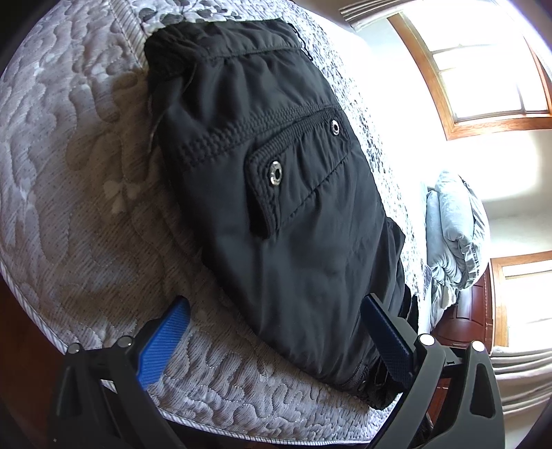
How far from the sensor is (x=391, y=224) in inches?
12.40

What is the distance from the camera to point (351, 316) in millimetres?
214

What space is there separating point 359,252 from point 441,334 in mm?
1581

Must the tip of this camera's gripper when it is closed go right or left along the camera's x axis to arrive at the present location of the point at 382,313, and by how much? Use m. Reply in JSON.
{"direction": "right", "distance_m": 0.055}

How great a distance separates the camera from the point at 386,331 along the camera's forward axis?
0.09 m

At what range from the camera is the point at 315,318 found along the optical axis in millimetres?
172

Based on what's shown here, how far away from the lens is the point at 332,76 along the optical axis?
0.31 meters

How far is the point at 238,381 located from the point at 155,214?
0.15 meters

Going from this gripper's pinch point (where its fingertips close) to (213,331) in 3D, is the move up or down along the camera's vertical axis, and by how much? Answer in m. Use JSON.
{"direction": "down", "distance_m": 0.040}

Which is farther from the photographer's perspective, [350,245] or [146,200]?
[350,245]

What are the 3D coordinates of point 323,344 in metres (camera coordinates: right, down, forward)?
(0.048, 0.108, 0.183)

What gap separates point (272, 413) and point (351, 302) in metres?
0.15

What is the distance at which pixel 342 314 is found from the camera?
20.0 cm

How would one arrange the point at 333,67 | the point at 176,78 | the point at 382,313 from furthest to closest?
the point at 333,67, the point at 382,313, the point at 176,78

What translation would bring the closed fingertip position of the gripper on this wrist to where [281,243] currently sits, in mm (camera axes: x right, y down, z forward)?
(4, -29, 5)

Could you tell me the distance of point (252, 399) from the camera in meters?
0.16

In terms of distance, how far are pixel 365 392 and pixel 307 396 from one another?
0.16m

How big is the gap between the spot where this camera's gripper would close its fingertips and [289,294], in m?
0.02

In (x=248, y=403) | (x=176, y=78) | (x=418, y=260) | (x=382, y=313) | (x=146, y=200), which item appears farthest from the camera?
(x=418, y=260)

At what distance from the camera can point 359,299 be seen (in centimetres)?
22.5

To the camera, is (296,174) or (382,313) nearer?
(382,313)

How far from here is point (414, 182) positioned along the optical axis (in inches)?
37.75

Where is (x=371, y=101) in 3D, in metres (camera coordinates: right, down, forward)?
(0.319, -0.442, 0.549)

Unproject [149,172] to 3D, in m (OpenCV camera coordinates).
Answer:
(-0.086, -0.043, 0.122)

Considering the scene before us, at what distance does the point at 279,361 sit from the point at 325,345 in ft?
0.16

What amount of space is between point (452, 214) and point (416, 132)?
3.510ft

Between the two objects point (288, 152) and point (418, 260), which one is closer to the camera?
point (288, 152)
